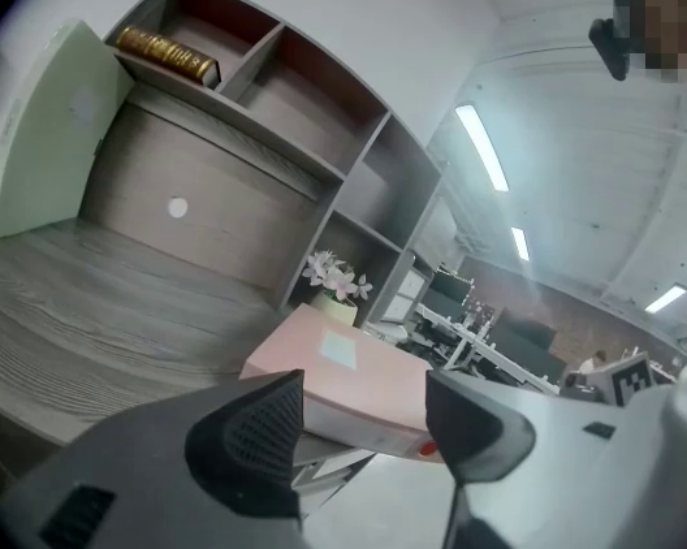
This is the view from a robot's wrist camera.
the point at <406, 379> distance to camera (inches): 11.0
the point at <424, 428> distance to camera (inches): 7.1
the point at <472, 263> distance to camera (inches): 178.1
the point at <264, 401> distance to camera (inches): 3.1
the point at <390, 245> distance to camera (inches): 20.3
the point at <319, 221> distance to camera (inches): 16.6
